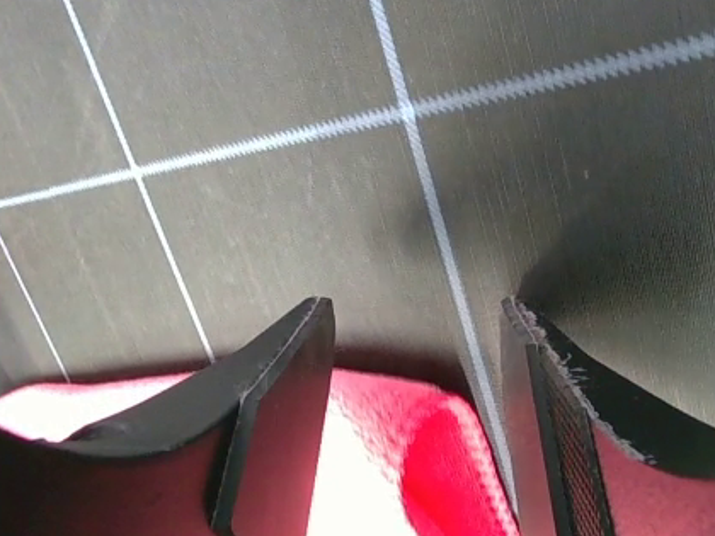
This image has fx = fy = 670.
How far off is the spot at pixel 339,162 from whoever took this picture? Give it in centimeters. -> Estimated at 16.1 cm.
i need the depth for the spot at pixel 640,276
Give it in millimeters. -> 128 mm from the camera.
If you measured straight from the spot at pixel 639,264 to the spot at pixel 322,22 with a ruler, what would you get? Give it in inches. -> Roughly 3.4 in in a straight line.
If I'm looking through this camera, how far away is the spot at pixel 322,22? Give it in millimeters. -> That's 147 mm.
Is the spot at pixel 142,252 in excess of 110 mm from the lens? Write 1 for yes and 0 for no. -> 1
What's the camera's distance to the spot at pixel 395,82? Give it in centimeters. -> 14.2 cm.
